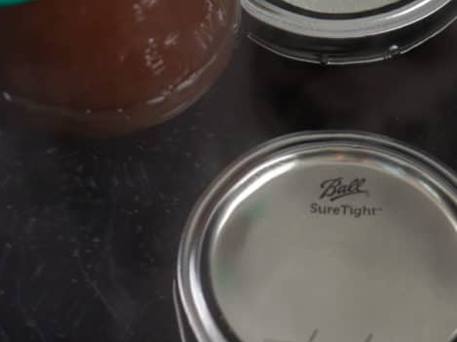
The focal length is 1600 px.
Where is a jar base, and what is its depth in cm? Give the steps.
Location: (117, 116)
Edges: (21, 124), (224, 68)
Apparent size = sqrt((224 - 21)^2 + (124 - 68)^2) = 211 px
Physical size: about 6.5 cm
Distance from the camera = focal length * physical size / apparent size = 1600 * 6.5 / 211 = 49.3 cm
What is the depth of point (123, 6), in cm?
45.2
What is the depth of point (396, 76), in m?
0.53
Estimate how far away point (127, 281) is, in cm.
50.0
